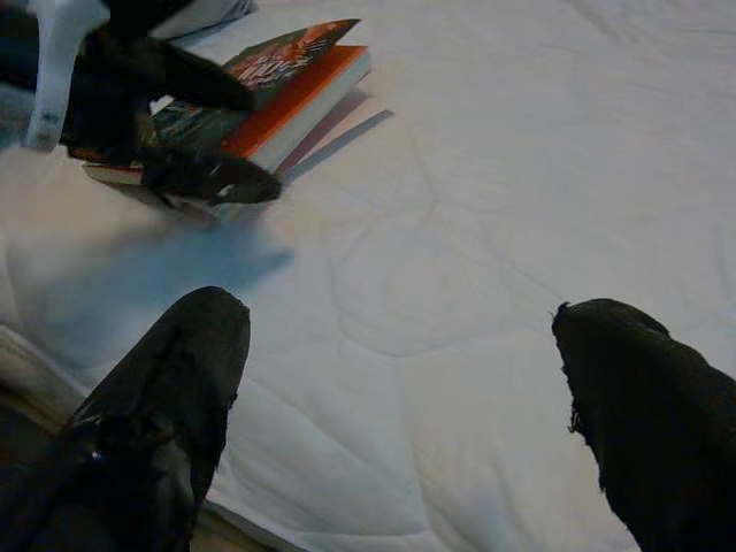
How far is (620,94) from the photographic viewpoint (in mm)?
439

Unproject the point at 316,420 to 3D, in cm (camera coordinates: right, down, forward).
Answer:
(-2.9, 8.4, 26.7)

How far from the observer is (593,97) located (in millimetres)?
436

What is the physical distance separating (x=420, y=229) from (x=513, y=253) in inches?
2.59

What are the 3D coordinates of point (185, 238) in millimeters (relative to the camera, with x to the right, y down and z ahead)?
(-127, -24, 325)

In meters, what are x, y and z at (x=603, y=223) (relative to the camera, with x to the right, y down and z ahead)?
(0.170, -0.035, 0.339)

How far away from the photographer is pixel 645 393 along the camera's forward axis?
0.071m

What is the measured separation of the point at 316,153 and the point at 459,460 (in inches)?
9.81

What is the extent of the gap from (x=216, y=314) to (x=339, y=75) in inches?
12.16

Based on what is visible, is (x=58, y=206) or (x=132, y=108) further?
(x=58, y=206)

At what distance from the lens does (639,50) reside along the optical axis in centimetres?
49.0

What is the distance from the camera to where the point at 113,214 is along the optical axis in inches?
13.32

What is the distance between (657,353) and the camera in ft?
0.239

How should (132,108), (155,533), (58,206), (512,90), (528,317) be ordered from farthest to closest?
(512,90), (58,206), (528,317), (132,108), (155,533)

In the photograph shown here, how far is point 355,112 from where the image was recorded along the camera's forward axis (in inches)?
16.13

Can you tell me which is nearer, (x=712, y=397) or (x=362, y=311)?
(x=712, y=397)

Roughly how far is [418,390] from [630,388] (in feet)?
0.649

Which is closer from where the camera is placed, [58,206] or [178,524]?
[178,524]

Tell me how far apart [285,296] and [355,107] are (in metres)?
0.202

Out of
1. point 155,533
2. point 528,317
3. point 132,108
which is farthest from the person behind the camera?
point 528,317

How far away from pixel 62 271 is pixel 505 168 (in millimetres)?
335

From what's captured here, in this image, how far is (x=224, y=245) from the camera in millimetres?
321

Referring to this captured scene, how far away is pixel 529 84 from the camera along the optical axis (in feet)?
1.461
